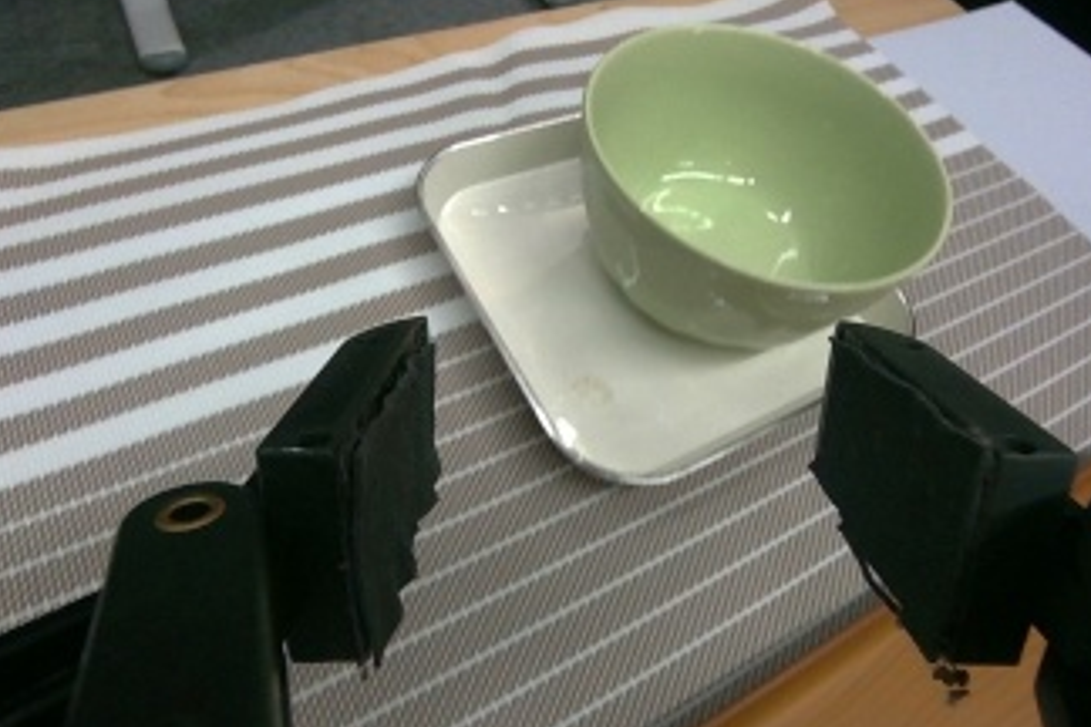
Would the pale green bowl at (769,183) be cut away before the middle if you cropped the photo bit by bit from its right side?
(1) no (2) yes
-> 2
If the pale green bowl at (769,183) were pushed sideways toward the image's nearest edge, would it go right or left?
(1) right (2) left
-> 1
